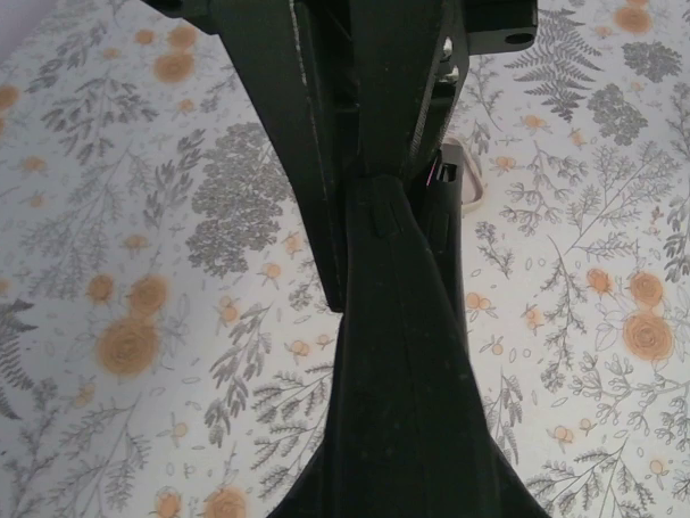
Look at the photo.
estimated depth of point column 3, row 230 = 43.8 centimeters
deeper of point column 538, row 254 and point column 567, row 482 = point column 538, row 254
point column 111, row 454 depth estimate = 35.9 centimeters
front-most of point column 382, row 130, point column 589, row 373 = point column 382, row 130
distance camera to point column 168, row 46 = 51.5 centimeters
